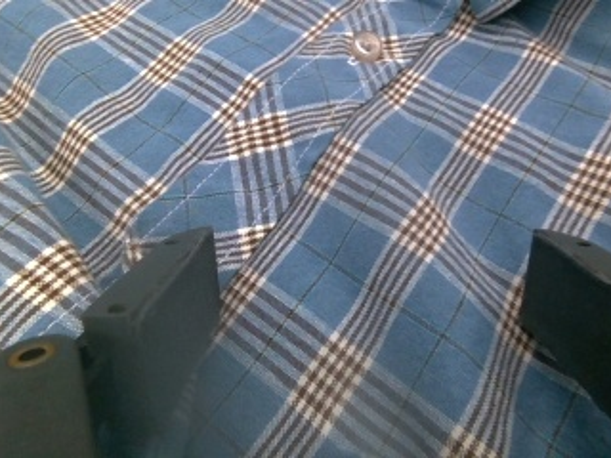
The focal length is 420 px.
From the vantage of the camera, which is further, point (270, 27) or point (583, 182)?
point (270, 27)

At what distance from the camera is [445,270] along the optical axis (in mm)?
104

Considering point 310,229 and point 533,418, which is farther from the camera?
point 310,229

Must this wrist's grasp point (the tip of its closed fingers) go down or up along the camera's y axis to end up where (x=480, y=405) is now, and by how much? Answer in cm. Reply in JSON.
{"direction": "down", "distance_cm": 3.3}

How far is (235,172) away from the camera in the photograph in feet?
0.424

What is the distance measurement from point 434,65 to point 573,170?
0.070 metres

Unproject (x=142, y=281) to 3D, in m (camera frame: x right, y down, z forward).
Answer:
(-0.029, 0.009, 0.077)

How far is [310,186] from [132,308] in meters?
0.070

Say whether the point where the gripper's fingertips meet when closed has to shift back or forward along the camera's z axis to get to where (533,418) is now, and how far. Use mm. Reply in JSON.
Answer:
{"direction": "back", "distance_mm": 24}

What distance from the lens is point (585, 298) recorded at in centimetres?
7.4

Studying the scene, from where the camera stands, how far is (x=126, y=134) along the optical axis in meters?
0.142

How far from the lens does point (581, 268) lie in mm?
75

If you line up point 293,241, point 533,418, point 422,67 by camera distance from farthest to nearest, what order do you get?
point 422,67, point 293,241, point 533,418

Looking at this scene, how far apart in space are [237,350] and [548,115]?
0.409ft

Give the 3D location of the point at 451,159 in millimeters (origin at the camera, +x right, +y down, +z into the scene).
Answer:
(47, -22, 129)

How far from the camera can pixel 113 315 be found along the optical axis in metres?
0.067

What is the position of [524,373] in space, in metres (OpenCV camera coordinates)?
(0.051, 0.033, 0.092)

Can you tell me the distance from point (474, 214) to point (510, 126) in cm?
3.9

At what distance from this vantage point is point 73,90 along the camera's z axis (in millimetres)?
160

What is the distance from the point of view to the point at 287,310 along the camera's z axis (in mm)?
103

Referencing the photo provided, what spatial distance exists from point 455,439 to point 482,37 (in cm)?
15.2

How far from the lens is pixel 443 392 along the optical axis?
9.0cm

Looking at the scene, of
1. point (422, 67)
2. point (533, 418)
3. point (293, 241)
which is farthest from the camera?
point (422, 67)

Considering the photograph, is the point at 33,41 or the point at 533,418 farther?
the point at 33,41

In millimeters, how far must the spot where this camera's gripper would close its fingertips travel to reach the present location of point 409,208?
17

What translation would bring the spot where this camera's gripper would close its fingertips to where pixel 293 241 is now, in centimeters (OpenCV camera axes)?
(-2.0, -0.3, 0.5)

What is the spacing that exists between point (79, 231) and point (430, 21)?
0.499ft
